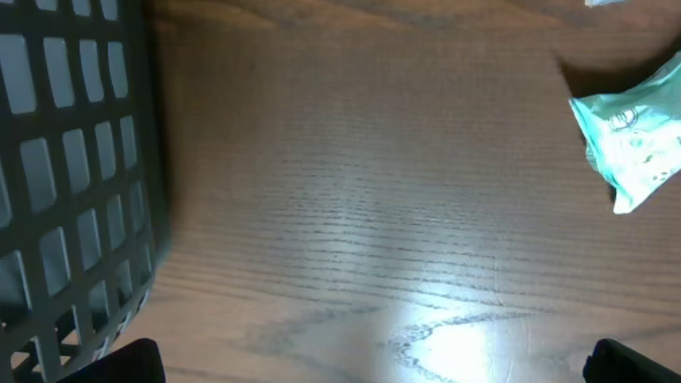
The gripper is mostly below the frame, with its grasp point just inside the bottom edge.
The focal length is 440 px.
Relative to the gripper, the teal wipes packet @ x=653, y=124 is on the right.
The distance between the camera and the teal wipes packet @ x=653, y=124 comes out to 21.5 centimeters.
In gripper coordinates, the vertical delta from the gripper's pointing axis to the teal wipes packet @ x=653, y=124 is 1.6 centimeters up.
